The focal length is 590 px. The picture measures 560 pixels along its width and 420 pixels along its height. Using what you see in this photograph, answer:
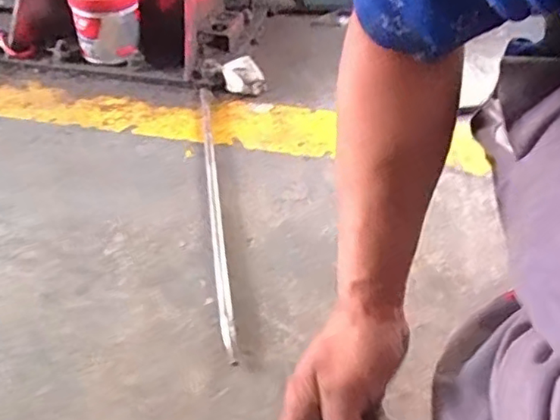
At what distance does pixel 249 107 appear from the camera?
94.1 centimetres

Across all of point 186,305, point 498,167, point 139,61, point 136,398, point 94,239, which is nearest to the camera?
point 498,167

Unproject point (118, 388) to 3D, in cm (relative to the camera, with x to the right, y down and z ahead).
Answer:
(-14.7, 16.3, 56.2)

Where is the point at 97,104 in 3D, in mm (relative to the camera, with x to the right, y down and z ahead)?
(-285, -167, 937)

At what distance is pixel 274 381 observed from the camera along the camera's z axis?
0.567 metres

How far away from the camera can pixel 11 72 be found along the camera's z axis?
0.999 metres

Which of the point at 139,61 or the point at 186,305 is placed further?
the point at 139,61

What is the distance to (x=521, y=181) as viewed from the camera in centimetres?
35.1

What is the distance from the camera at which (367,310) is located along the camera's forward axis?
1.342 feet

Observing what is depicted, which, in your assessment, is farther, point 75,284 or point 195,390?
point 75,284

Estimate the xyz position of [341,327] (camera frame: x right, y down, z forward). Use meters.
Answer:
(0.043, 0.081, 0.415)

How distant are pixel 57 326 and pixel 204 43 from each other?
2.001 ft

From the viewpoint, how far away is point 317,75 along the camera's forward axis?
1024 millimetres

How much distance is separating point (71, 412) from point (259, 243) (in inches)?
10.44

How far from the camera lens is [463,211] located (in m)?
0.754

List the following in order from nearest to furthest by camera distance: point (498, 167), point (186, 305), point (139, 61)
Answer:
point (498, 167)
point (186, 305)
point (139, 61)

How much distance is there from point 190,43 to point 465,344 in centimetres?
74.1

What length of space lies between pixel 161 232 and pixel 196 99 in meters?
0.310

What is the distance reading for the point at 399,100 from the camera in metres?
0.404

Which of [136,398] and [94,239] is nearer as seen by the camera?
[136,398]

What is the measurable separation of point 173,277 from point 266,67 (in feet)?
1.694

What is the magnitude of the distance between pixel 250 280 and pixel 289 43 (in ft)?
2.020

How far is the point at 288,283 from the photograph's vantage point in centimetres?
66.2
